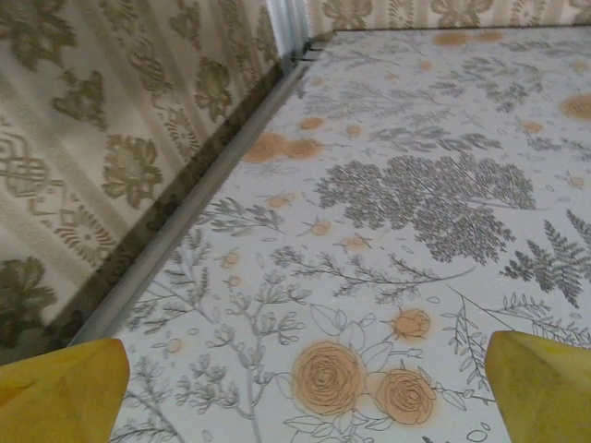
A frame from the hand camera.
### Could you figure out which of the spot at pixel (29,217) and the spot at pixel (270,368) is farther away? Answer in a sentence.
Between the spot at pixel (29,217) and the spot at pixel (270,368), the greater distance from the camera belongs to the spot at pixel (29,217).

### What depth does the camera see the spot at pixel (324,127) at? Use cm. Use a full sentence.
The distance between the camera and the spot at pixel (324,127) comes out to 34.7 cm.

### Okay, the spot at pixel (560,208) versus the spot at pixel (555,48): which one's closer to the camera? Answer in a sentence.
Of the spot at pixel (555,48) and the spot at pixel (560,208), the one nearer the lens is the spot at pixel (560,208).

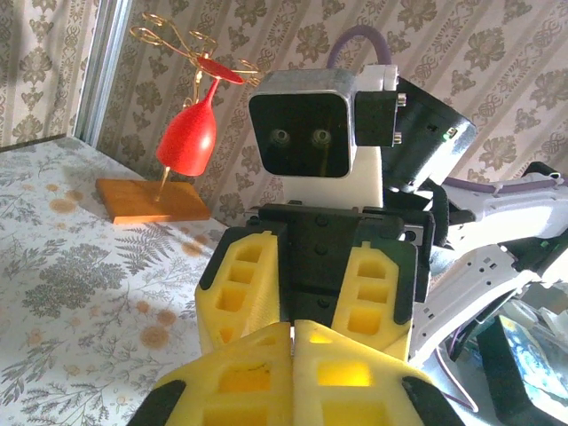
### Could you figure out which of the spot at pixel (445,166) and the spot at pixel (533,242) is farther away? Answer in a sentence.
Between the spot at pixel (445,166) and the spot at pixel (533,242), the greater distance from the camera belongs to the spot at pixel (533,242).

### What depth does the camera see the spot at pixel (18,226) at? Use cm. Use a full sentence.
The distance between the camera and the spot at pixel (18,226) comes out to 53.4 cm.

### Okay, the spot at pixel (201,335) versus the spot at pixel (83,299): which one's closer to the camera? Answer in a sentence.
Of the spot at pixel (83,299) and the spot at pixel (201,335), the one nearer the lens is the spot at pixel (201,335).

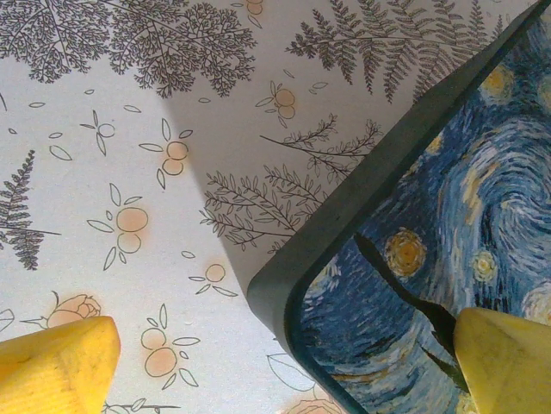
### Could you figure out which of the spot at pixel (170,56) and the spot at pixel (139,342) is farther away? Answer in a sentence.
Between the spot at pixel (170,56) and the spot at pixel (139,342), the greater distance from the camera belongs to the spot at pixel (170,56).

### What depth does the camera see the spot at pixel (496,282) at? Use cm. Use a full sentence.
The distance between the camera and the spot at pixel (496,282) comes out to 10.1 cm.

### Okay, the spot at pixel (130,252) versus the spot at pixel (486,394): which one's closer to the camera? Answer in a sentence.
Of the spot at pixel (486,394) and the spot at pixel (130,252), the one nearer the lens is the spot at pixel (486,394).

